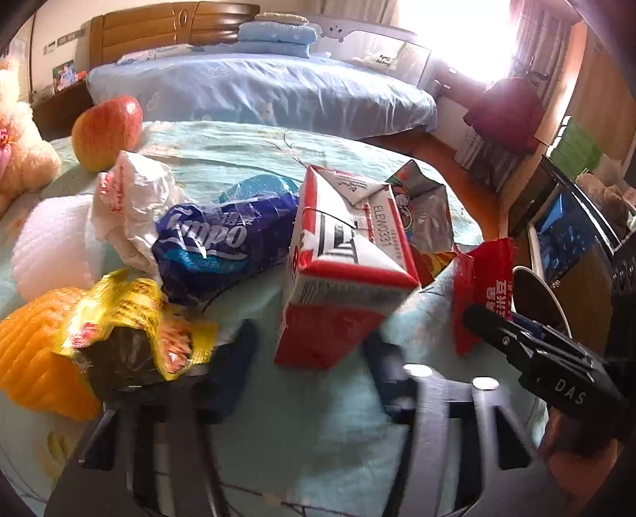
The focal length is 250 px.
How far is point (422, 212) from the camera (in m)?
0.12
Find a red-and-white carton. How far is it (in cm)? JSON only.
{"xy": [352, 271], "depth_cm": 5.7}
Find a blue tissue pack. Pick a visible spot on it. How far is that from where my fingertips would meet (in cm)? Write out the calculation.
Where the fingertips would meet: at (305, 325), depth ~ 13.1 cm
Blue tissue pack: at (206, 248), depth ~ 10.8 cm
Forward = object depth - fingertip depth = 10.8 - 13.1 = -2.3 cm
Right of the fingertips ~ -4.6 cm
Down from the fingertips ~ -4.1 cm
Total distance = sqrt(forward**2 + right**2 + down**2) = sqrt((-2.3)**2 + (-4.6)**2 + (-4.1)**2) = 6.6 cm
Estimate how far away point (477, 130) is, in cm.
151.3
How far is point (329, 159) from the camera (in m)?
0.26
